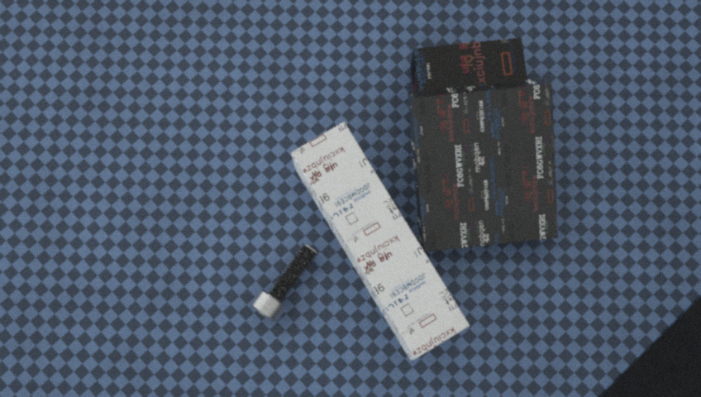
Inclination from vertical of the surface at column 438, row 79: 90 degrees
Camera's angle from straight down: 10 degrees
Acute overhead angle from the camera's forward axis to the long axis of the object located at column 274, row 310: 36 degrees
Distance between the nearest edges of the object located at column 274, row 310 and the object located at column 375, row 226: 1 inch
